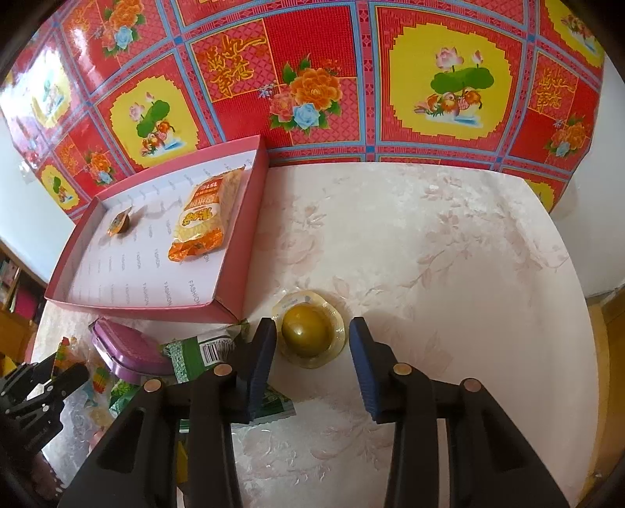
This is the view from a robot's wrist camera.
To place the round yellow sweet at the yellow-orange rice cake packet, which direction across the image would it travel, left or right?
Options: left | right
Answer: left
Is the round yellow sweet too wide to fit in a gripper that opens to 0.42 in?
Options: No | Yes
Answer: Yes
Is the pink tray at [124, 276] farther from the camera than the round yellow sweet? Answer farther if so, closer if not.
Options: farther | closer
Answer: farther
